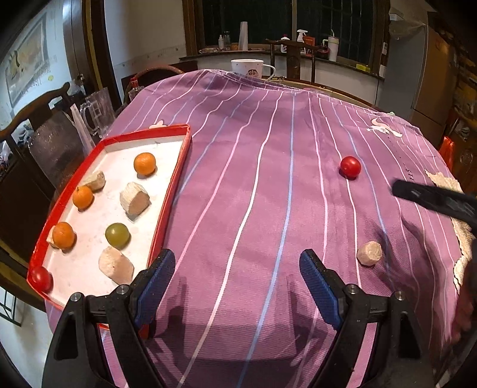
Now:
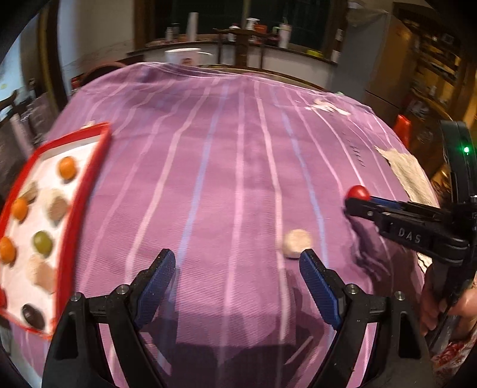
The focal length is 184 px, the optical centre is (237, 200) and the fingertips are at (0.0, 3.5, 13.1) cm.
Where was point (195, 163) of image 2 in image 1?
[281, 176]
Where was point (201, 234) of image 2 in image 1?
[295, 240]
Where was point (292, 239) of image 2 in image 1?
[368, 249]
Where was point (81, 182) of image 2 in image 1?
[171, 181]
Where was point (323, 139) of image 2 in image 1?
[383, 161]
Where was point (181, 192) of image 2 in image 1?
[272, 202]
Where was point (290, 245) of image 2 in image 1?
[366, 254]
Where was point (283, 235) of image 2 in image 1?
[360, 246]
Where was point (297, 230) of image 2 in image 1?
[372, 242]
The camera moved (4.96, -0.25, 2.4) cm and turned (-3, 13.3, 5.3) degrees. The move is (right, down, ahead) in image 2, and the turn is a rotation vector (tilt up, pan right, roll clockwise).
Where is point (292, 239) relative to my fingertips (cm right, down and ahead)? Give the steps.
In image 1: (368, 249)
Lens distortion: too large to triangulate
Estimated depth ≈ 14.3 cm
Right of the camera = (x - centre x) · depth / focal length = (292 - 237) · 14.3 / 184 = 4.3 cm
Down from the camera = (y - centre y) · depth / focal length = (239 - 200) · 14.3 / 184 = 3.0 cm
Offset = (right, down, depth) - fingertips = (4.3, 3.0, 14.3) - (0.0, 3.5, 13.1) = (4.3, -0.5, 1.2) cm
Between the fingers? maybe
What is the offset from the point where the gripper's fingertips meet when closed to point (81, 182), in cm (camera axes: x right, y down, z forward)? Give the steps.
In image 1: (171, 181)
Lens distortion: too large to triangulate
Estimated depth ≈ 14.4 cm
Right of the camera ≈ -16.9 cm
Down from the camera ≈ -2.0 cm
Offset = (right, down, depth) - fingertips = (-16.9, -2.0, 14.4) - (0.0, 3.5, 13.1) = (-16.9, -5.5, 1.3) cm
Between the fingers? no
